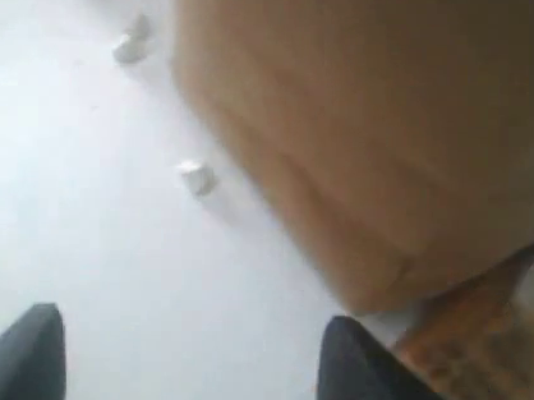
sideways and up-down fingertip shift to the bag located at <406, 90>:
Right: 7.8cm / up: 2.8cm.
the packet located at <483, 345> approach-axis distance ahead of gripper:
20.0cm.
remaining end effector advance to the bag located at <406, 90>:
12.9cm.
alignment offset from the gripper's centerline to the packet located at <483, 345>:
Right: 16.1cm / down: 12.9cm.
